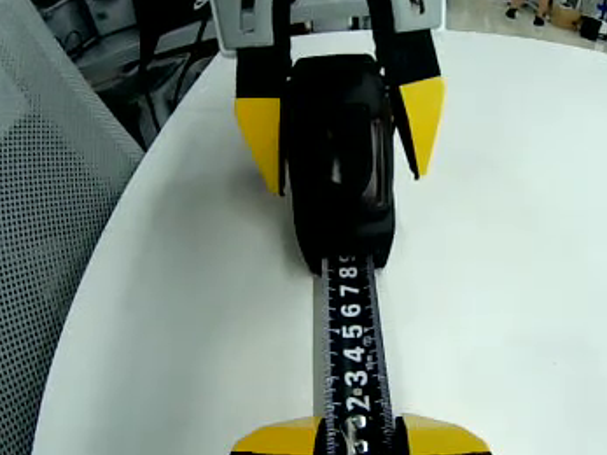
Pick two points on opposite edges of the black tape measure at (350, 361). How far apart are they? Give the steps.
Actual span ≈ 2.1 cm
Edge pixels: (326, 362), (384, 360)
Span in pixels = √((384 − 326)² + (362 − 360)²) = 58 px
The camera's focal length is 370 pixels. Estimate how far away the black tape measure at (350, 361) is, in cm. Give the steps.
Depth = focal length × actual span / span in pixels = 370 × 2.1 / 58 = 13.4 cm
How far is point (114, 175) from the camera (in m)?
0.245
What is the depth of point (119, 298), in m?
0.168
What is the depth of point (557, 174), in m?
0.225
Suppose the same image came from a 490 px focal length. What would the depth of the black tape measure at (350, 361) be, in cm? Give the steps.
Depth = focal length × actual span / span in pixels = 490 × 2.1 / 58 = 17.7 cm
